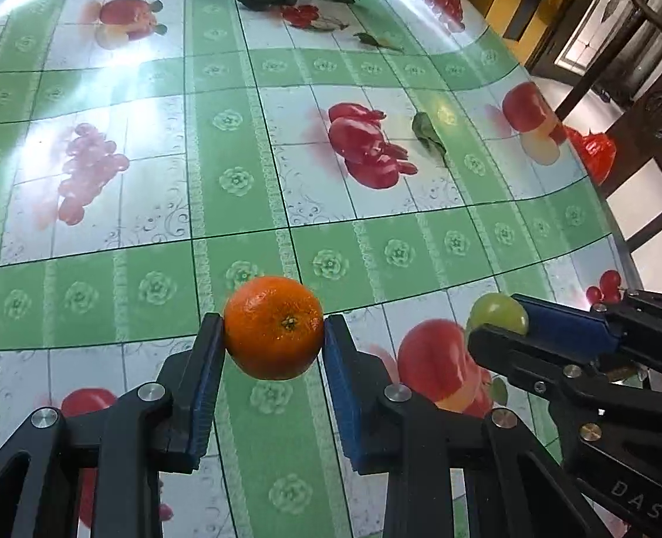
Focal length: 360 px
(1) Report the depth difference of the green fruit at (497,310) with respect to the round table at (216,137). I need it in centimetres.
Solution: -10.1
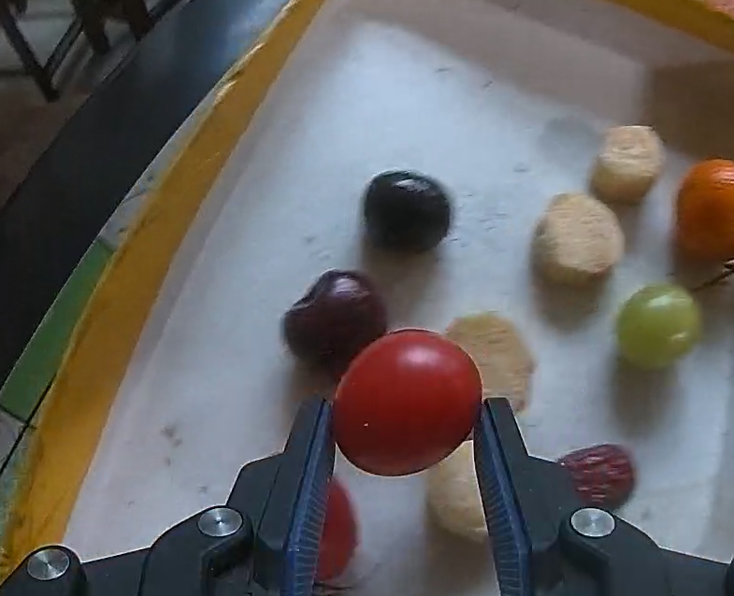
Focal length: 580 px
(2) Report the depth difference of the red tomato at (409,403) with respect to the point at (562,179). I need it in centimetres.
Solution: -8.2
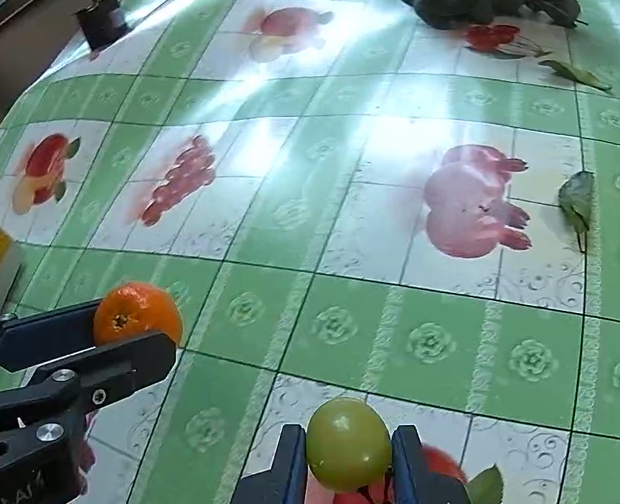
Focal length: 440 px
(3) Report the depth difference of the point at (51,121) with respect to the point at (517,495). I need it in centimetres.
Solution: 26.7
